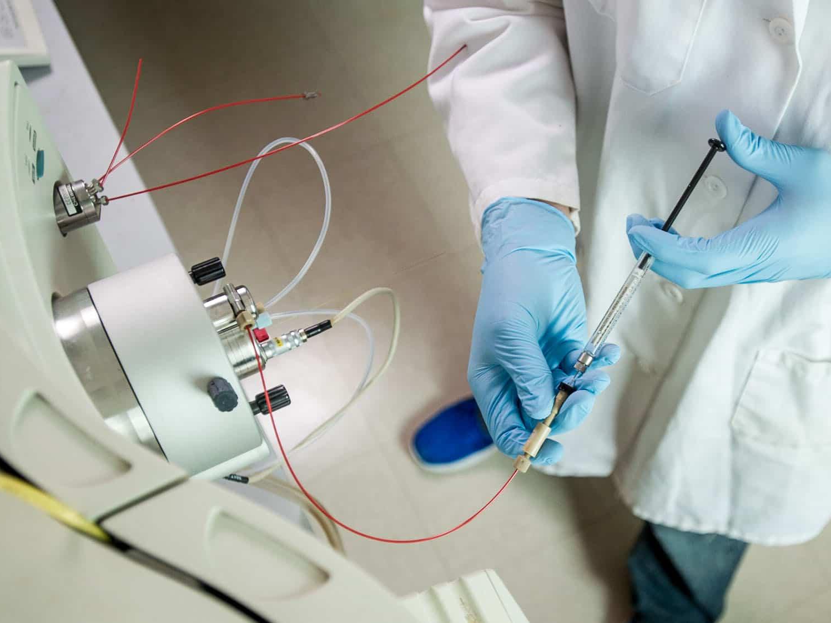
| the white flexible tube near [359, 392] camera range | 22.5 in. |
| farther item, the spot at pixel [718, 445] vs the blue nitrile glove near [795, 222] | The spot at pixel [718, 445]. |
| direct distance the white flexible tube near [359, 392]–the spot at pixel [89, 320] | 9.6 in. |
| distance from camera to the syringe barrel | 22.3 in. |
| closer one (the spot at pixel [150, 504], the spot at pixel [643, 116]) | The spot at pixel [150, 504]. |
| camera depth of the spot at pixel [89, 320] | 13.5 in. |
